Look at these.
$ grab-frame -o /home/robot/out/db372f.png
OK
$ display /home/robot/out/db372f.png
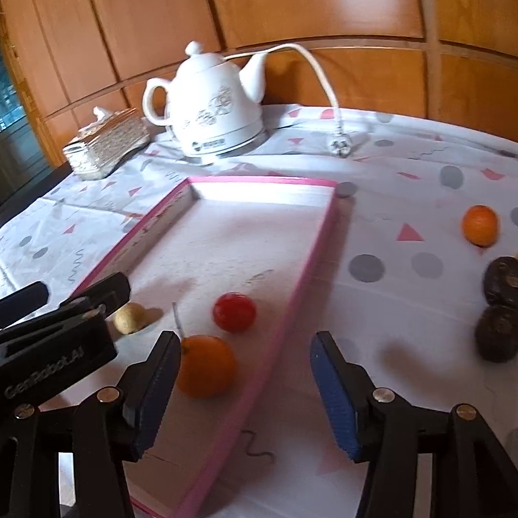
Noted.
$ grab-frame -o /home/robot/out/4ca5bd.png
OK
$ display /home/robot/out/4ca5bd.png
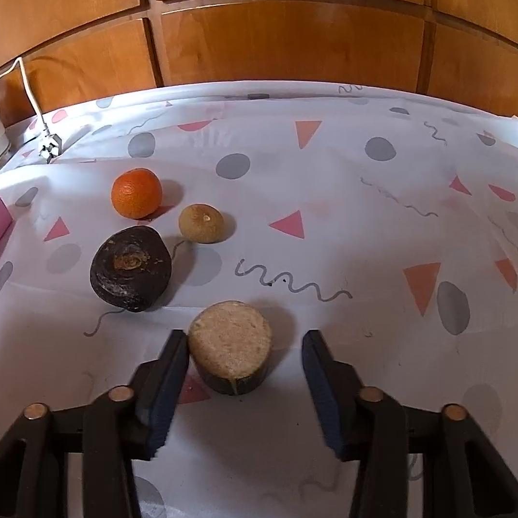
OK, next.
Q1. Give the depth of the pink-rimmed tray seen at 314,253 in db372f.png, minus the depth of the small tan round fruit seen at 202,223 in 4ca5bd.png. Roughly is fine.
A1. 3 cm.

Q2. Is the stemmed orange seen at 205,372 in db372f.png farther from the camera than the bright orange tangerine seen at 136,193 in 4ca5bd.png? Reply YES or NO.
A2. NO.

